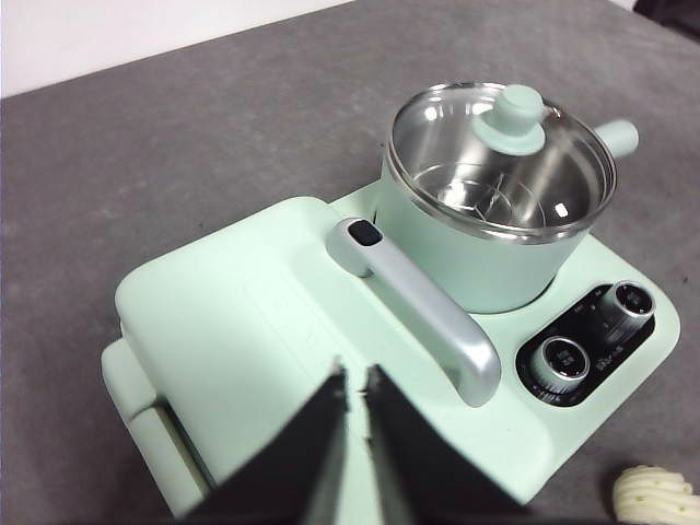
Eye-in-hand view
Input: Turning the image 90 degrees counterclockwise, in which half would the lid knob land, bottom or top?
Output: top
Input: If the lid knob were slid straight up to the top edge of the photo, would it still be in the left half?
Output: no
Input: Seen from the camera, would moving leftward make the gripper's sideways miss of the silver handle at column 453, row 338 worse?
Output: yes
